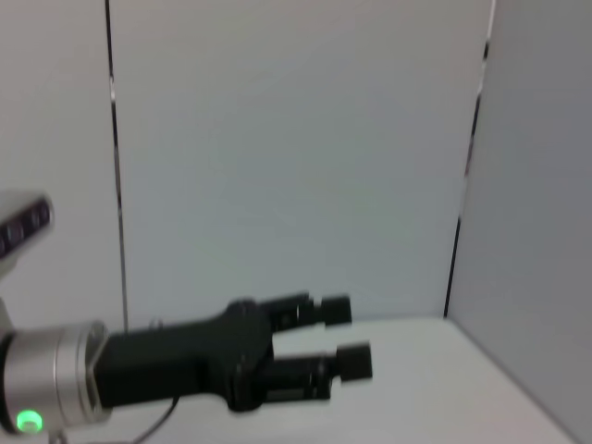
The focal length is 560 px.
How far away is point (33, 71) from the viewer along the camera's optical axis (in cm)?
53.4

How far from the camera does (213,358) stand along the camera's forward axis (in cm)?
30.7

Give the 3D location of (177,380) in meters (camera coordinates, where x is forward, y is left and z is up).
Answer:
(0.309, 0.069, -0.086)

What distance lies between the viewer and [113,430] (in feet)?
1.644

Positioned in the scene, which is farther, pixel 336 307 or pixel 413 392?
pixel 413 392

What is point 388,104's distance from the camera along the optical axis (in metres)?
0.631

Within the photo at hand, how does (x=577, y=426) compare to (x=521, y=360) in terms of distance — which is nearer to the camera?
(x=577, y=426)

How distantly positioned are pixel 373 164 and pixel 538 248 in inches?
7.88

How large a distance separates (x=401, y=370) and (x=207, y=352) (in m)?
0.359

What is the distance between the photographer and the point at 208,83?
0.576 metres

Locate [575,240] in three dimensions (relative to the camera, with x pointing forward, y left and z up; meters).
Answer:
(0.516, -0.249, -0.015)

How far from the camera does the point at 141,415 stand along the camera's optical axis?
1.713ft

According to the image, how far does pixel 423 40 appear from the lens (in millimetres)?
615

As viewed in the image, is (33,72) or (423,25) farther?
(423,25)

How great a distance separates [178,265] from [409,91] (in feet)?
1.073

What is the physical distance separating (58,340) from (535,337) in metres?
0.459

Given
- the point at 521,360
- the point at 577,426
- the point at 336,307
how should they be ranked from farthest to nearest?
the point at 521,360 > the point at 577,426 > the point at 336,307

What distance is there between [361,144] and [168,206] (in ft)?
0.743

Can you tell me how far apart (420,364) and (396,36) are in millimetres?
361

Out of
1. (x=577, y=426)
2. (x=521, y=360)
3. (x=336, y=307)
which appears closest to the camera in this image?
(x=336, y=307)

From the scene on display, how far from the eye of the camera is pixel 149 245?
0.623 m

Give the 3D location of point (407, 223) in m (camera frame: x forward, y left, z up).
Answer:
(0.691, -0.130, 0.000)

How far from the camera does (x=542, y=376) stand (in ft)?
1.861
